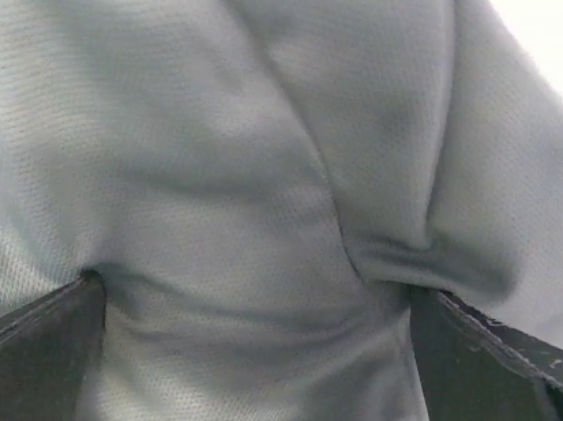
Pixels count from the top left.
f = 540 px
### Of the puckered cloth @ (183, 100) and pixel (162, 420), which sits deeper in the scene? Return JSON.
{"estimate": "pixel (162, 420)"}

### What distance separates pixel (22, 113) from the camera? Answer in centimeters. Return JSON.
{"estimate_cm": 12.3}

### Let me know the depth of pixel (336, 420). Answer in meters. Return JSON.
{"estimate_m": 0.153}

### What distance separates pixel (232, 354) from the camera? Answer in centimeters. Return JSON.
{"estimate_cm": 14.3}

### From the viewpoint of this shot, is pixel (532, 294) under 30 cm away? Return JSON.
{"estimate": true}

